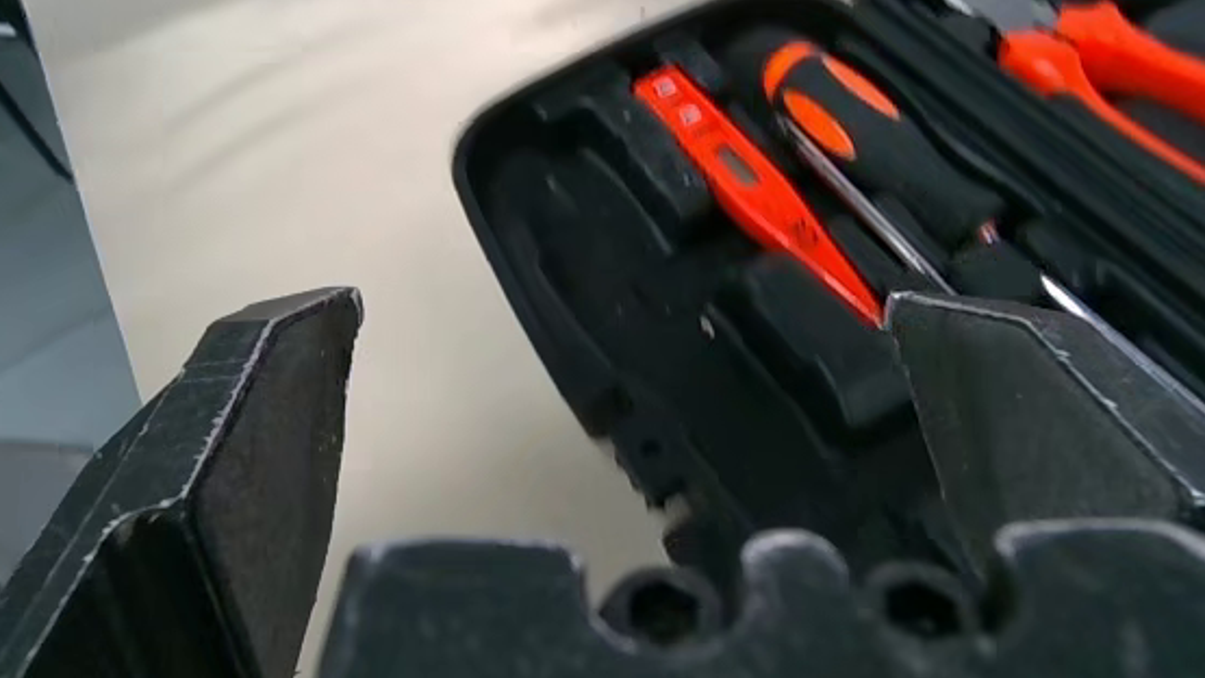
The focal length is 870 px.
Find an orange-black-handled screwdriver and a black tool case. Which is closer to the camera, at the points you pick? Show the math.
Orange-black-handled screwdriver: pixel (745, 181), depth ≈ 23.8 cm
Black tool case: pixel (750, 405), depth ≈ 21.3 cm
Compare the depths: 21.3 < 23.8
Closer: black tool case
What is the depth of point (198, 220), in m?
0.278
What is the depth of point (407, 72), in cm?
30.6
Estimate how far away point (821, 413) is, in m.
0.205
